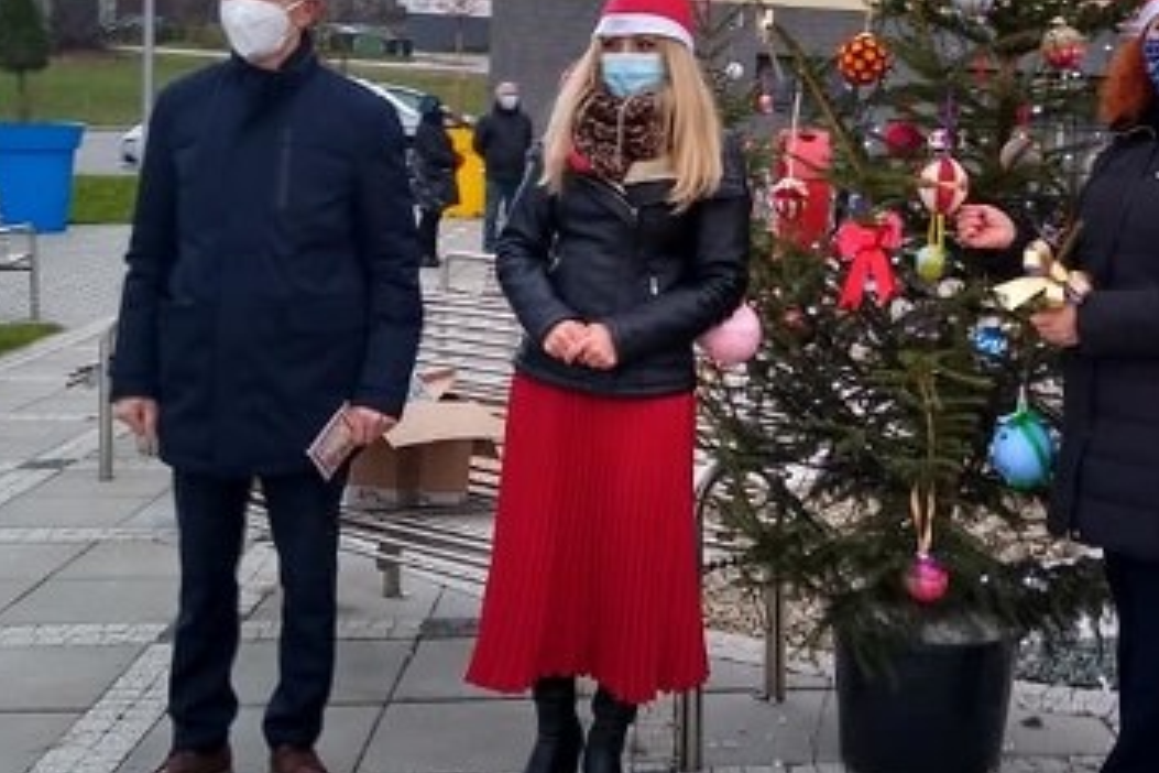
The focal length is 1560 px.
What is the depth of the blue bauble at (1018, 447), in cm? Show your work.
Opposite edges: (1021, 404), (1021, 491)
Actual size ~ 19.6 cm
Size in pixels = 491 - 404 = 87 px
Depth = focal length * actual size / size in pixels = 1560 * 19.6 / 87 = 351.4 cm
